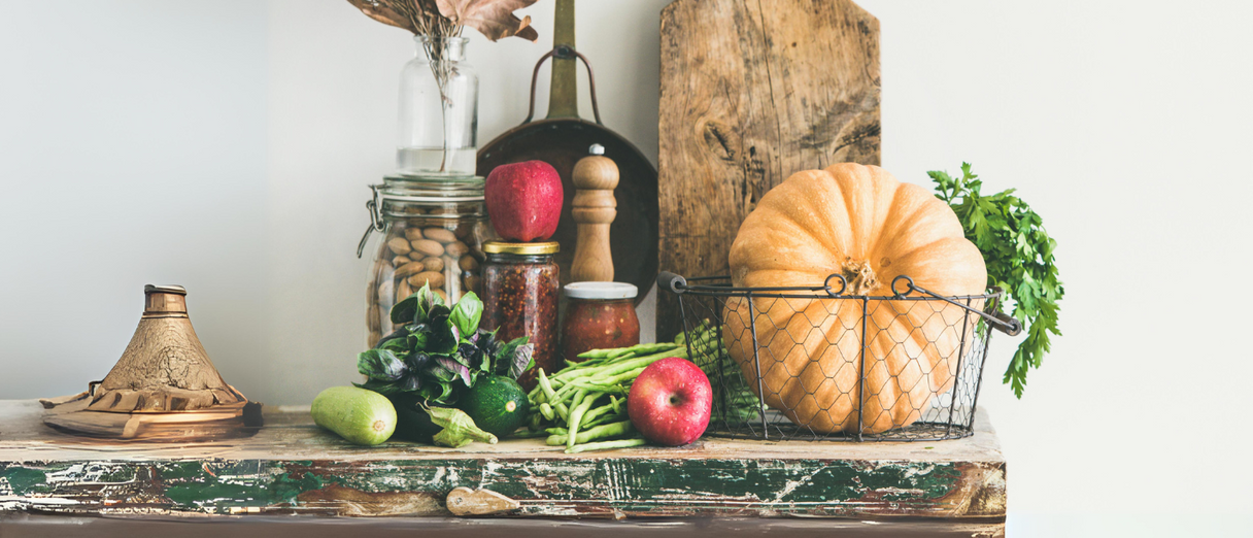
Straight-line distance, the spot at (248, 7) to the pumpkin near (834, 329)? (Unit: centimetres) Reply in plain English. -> The actual distance between the spot at (248, 7) and the pumpkin near (834, 329) is close to 75.0 cm.
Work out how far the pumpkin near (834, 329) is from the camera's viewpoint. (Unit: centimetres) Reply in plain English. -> The range from the camera to the pumpkin near (834, 329) is 76.0 cm.
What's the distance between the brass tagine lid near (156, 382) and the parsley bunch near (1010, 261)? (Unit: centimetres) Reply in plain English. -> A straight line from the brass tagine lid near (156, 382) to the parsley bunch near (1010, 261) would be 79.4 cm long.
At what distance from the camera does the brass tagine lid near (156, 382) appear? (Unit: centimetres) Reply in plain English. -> The brass tagine lid near (156, 382) sits 82.1 cm from the camera.
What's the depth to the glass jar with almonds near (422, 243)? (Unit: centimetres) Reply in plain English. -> In this image, the depth of the glass jar with almonds near (422, 243) is roughly 87.4 cm.
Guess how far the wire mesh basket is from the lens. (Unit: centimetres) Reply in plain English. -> The wire mesh basket has a depth from the camera of 75.8 cm.
